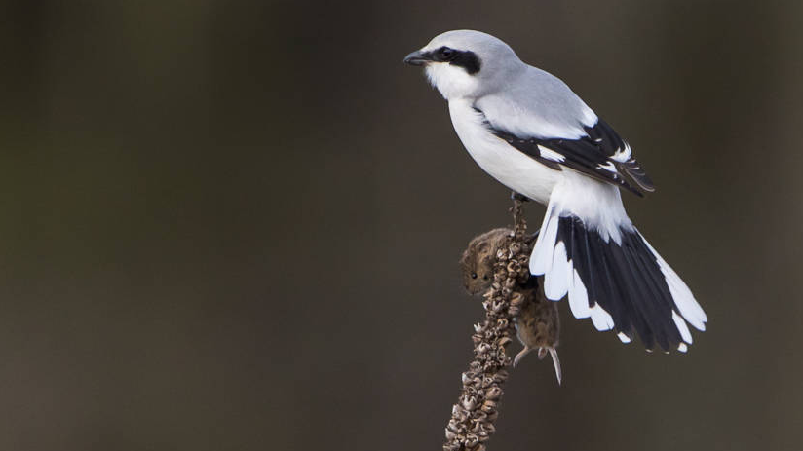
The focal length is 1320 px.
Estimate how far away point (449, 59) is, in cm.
79.5
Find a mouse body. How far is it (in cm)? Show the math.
Location: (532, 295)
Endpoints: (473, 240), (558, 381)
Apparent size = sqrt((558 - 473)^2 + (381 - 240)^2) = 165 px
Physical size: about 8.2 cm
Depth = focal length * physical size / apparent size = 1320 * 8.2 / 165 = 65.6 cm
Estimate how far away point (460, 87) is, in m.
0.800
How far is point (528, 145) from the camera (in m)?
0.756
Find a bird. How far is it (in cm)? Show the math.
Location: (565, 183)
Endpoints: (452, 30), (679, 351)
Apparent size = sqrt((679 - 452)^2 + (351 - 30)^2) = 393 px
Physical size: about 22.6 cm
Depth = focal length * physical size / apparent size = 1320 * 22.6 / 393 = 75.9 cm
